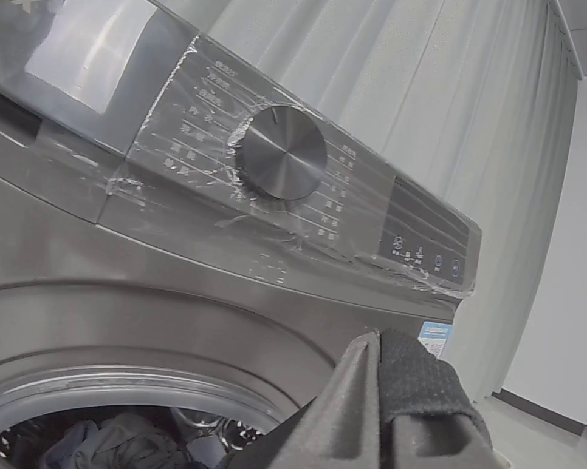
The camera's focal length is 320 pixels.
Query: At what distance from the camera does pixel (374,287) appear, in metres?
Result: Roughly 0.276 metres from the viewpoint.
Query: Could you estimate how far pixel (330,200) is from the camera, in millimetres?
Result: It's 231 millimetres away.
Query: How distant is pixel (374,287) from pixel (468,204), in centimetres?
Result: About 110.9 centimetres, straight-line.
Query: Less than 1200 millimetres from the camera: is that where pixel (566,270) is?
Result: no
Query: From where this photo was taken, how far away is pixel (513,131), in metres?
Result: It's roughly 1.276 metres from the lens.
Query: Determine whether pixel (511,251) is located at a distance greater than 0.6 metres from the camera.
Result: yes
